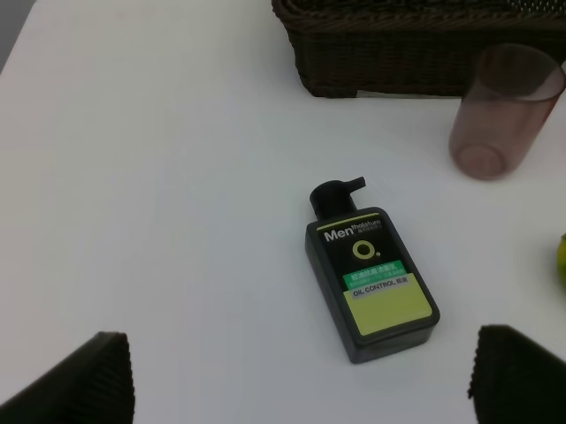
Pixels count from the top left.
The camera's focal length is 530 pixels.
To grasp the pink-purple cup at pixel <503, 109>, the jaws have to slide right.
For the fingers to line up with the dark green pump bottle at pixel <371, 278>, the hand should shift 6 centimeters to the right.
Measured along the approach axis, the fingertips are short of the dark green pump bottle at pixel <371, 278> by 23 centimeters.
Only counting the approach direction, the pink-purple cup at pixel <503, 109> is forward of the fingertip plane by 30 centimeters.
